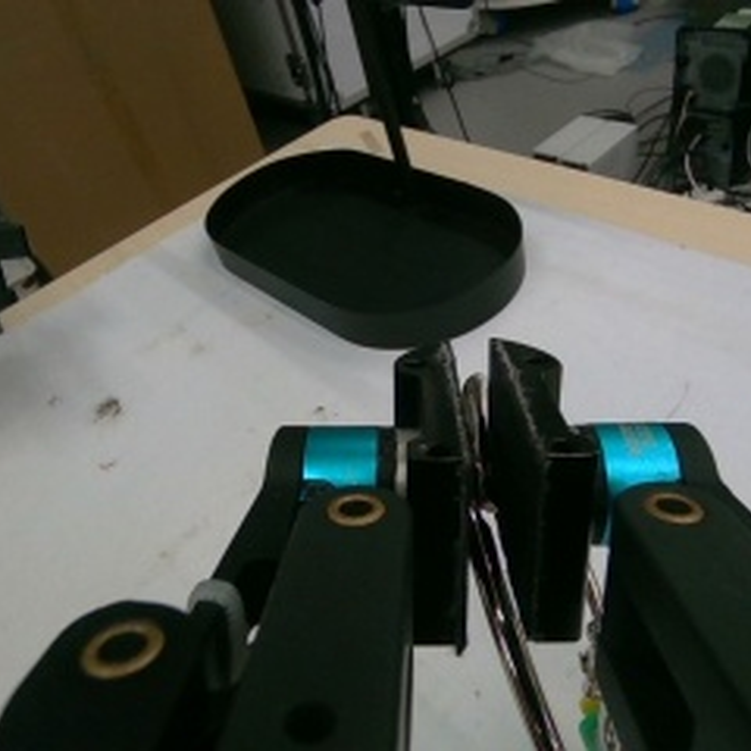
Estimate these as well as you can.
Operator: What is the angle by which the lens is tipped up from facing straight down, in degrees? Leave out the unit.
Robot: 49
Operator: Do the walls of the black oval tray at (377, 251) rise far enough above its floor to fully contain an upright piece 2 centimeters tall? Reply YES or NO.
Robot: YES
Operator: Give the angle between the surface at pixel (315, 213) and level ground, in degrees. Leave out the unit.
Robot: 2
